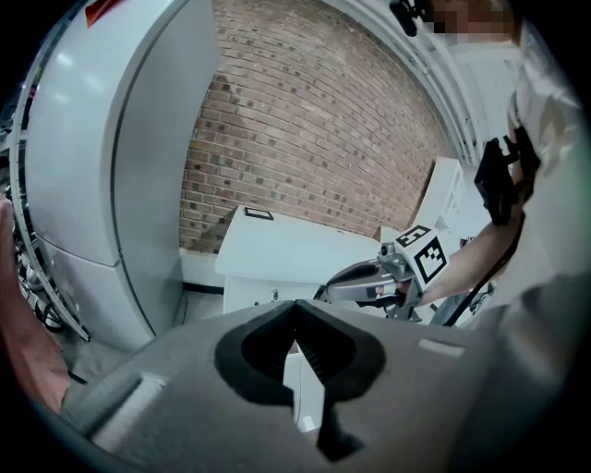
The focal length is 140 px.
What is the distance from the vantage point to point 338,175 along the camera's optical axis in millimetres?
923

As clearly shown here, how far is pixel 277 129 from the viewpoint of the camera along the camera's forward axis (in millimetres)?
684

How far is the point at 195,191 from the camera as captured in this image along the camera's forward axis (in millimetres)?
695

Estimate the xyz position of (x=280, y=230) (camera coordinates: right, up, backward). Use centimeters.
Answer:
(-7.2, 1.9, -65.1)

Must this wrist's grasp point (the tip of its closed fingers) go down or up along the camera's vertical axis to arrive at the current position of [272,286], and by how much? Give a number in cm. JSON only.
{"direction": "down", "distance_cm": 12.0}

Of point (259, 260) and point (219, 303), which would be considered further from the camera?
point (219, 303)

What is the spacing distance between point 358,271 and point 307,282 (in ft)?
0.629

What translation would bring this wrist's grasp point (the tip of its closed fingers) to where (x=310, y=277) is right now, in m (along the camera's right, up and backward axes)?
(0.036, -0.074, -0.288)

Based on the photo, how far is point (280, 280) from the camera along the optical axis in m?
0.355

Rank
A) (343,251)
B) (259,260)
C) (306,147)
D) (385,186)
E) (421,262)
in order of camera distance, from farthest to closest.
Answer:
(385,186) → (306,147) → (343,251) → (259,260) → (421,262)

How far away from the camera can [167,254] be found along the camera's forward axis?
56.7 centimetres

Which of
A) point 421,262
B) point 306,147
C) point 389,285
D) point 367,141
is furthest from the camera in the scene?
point 367,141

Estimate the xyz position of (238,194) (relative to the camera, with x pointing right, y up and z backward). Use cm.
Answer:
(-34.1, 24.0, -78.5)

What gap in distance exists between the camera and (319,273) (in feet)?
1.417

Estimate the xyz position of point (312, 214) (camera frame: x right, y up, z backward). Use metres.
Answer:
(0.122, 0.142, -0.994)

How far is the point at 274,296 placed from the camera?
1.407ft

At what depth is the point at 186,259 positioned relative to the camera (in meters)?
0.800

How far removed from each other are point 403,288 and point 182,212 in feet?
3.402

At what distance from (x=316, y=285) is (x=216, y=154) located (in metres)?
0.826

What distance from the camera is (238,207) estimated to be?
2.485 ft

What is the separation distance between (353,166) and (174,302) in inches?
60.37

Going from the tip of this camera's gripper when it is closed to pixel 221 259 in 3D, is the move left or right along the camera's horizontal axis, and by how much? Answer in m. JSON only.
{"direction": "left", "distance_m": 0.197}

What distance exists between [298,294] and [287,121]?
0.897 meters

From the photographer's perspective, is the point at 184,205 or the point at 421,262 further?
the point at 184,205

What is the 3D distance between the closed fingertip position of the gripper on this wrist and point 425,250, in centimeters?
16.6

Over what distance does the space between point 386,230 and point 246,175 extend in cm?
138.2

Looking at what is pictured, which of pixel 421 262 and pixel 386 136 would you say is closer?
pixel 421 262
